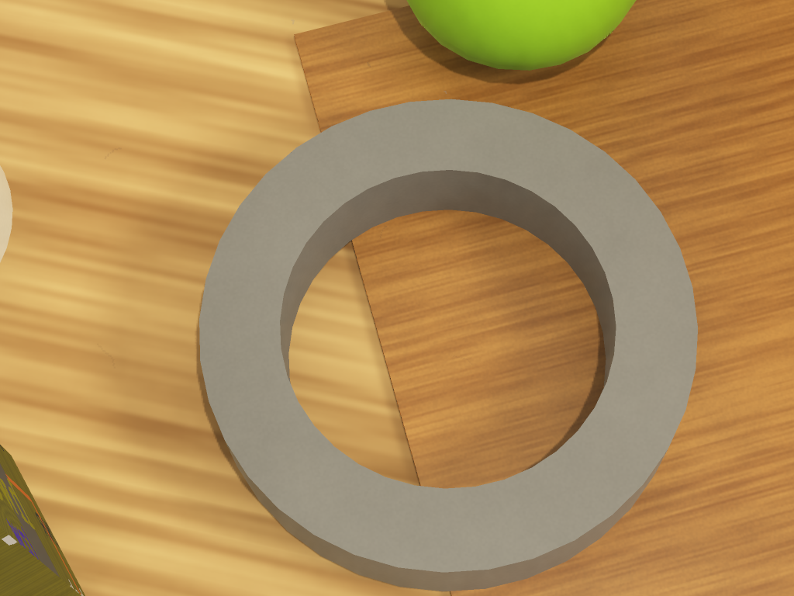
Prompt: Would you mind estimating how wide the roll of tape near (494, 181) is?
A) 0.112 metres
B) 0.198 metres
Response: A

